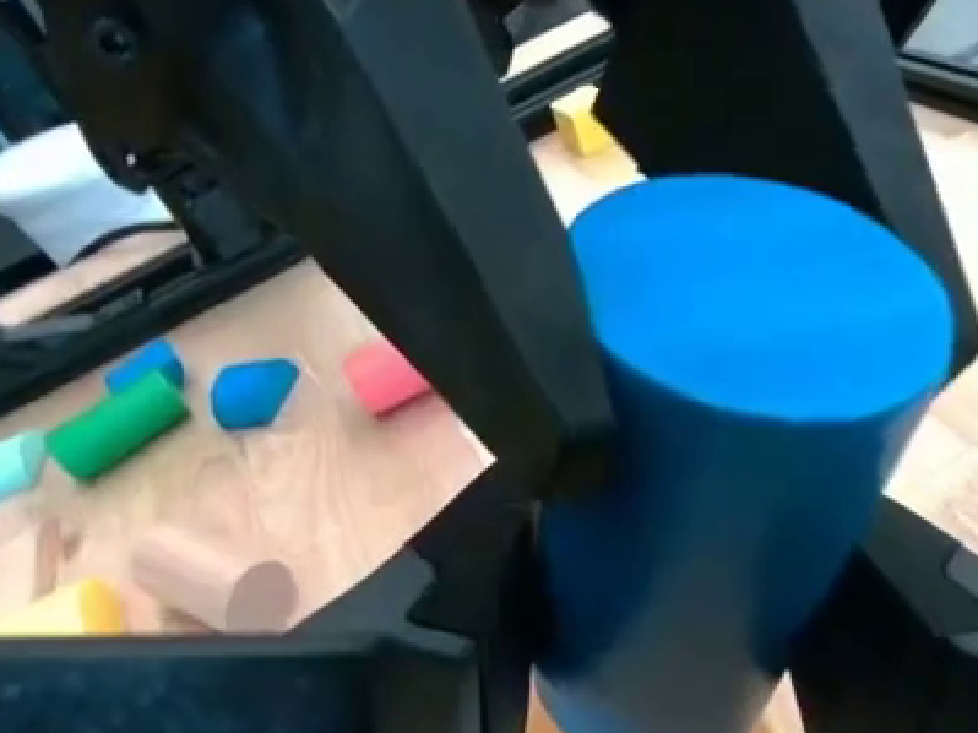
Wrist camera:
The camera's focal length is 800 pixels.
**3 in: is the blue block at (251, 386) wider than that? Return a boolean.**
False

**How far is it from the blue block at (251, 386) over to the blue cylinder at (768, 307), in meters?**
About 0.376 m.

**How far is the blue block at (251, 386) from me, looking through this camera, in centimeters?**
About 38.7 cm.

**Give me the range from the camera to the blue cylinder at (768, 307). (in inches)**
About 2.2 in.

